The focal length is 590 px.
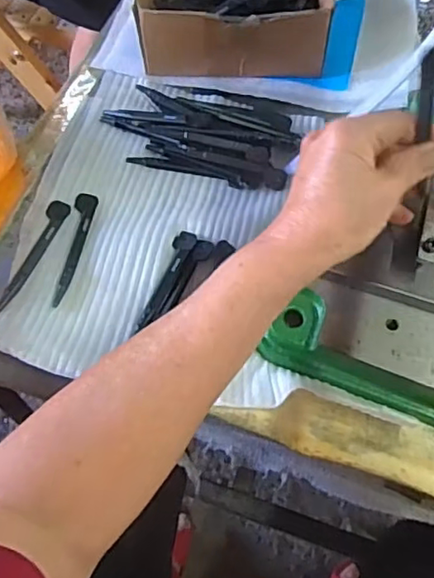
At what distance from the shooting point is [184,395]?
0.30 m

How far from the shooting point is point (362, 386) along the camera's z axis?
392 mm

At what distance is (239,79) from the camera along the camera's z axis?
1.661ft

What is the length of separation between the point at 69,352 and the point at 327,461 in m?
0.18

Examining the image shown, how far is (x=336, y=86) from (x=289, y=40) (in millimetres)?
58

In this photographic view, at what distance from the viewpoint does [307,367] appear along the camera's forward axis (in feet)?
1.31

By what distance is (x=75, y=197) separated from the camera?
0.46 m

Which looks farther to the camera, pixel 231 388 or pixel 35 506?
pixel 231 388

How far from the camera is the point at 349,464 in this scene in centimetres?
37.1

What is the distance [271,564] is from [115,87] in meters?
0.66

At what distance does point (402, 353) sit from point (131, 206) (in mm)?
224

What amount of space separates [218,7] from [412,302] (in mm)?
291

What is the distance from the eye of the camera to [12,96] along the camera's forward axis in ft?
3.82

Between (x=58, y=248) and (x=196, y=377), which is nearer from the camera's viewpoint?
(x=196, y=377)

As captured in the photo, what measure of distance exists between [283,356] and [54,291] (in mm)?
166

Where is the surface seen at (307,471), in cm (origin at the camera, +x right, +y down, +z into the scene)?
(5.8, 11.6, 39.3)

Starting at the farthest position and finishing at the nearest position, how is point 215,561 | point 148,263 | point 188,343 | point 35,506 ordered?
1. point 215,561
2. point 148,263
3. point 188,343
4. point 35,506

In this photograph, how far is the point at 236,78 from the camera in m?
0.51

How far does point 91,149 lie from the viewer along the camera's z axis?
1.572 ft

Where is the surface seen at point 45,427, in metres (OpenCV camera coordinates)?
(-0.081, 0.065, 0.285)

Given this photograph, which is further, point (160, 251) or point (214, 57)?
point (214, 57)

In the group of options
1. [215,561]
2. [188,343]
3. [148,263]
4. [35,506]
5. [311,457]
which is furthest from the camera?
[215,561]

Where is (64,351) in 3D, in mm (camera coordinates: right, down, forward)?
(-100, 40, 392)
